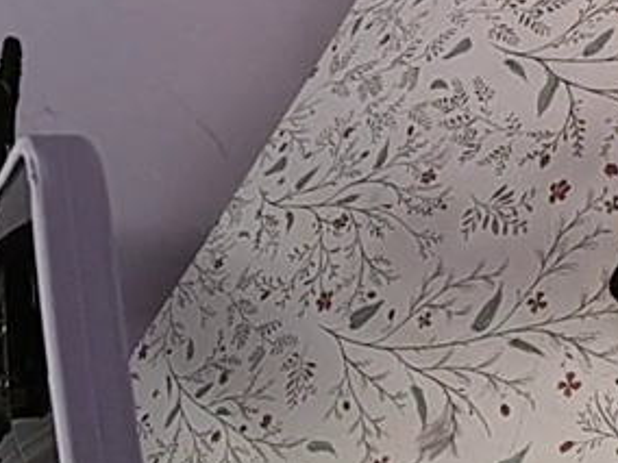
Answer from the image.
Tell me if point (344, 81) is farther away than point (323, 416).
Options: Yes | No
Yes

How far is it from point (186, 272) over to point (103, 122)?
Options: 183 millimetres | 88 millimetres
183 millimetres

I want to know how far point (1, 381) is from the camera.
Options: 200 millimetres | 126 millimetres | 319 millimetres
200 millimetres

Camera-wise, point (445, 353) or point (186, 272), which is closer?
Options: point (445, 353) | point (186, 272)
point (445, 353)

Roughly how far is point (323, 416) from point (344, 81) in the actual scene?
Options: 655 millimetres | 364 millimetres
364 millimetres

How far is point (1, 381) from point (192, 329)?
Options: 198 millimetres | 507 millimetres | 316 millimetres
507 millimetres

